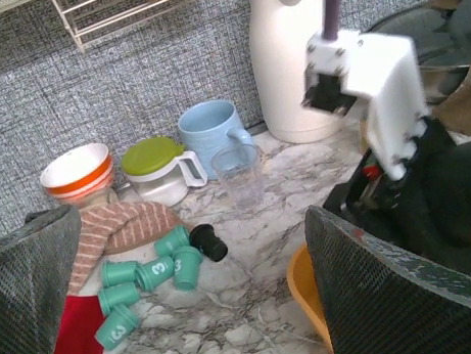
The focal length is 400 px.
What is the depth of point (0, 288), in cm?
9.2
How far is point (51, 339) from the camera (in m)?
0.123
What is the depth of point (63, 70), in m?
0.620
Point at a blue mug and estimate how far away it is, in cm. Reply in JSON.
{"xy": [205, 140], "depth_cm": 56.0}
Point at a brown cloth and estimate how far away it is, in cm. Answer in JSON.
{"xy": [116, 227], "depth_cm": 51.8}
